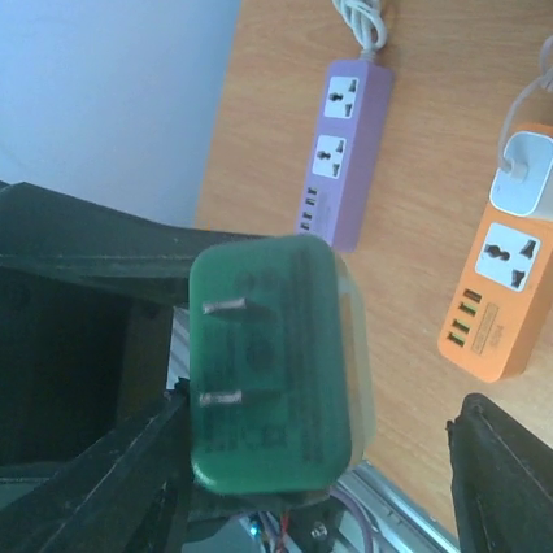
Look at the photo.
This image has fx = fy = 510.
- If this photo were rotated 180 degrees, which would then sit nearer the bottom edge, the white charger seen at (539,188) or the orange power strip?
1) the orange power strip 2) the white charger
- 2)
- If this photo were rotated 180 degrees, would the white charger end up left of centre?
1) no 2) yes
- 2)
